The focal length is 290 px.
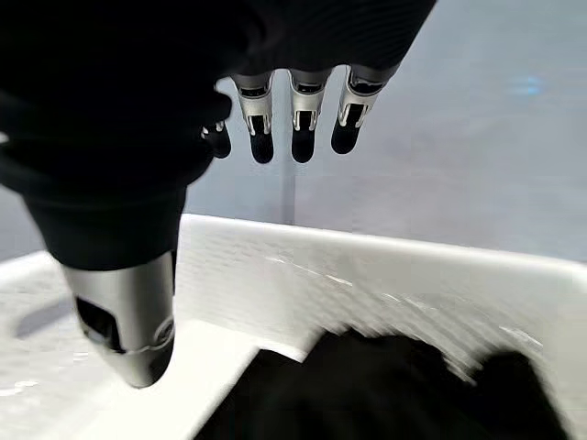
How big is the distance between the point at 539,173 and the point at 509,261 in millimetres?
205

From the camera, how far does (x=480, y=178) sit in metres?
0.375

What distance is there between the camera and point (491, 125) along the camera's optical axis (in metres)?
0.358

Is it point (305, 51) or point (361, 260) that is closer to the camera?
point (305, 51)

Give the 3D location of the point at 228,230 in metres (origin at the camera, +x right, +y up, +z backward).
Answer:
(-0.056, 0.005, -0.313)

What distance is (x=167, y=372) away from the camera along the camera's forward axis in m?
0.280

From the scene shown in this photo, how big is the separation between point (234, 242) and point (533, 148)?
0.371 metres

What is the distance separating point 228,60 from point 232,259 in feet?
0.879

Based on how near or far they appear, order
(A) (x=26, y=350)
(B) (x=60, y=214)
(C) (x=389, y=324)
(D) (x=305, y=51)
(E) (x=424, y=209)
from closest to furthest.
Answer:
1. (B) (x=60, y=214)
2. (D) (x=305, y=51)
3. (A) (x=26, y=350)
4. (C) (x=389, y=324)
5. (E) (x=424, y=209)

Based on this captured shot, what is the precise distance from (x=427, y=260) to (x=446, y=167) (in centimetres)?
21.8

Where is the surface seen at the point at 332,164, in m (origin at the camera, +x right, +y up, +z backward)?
(0.090, 0.120, -0.486)

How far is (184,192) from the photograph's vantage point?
6.9cm

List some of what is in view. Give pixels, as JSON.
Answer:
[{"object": "dark laundry", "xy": [384, 385]}, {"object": "basket", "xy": [384, 265]}]

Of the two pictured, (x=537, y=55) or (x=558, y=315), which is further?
(x=537, y=55)

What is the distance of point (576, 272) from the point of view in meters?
0.202

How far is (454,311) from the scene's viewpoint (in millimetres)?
238

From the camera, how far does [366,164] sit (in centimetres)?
45.4

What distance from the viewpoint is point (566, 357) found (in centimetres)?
19.5
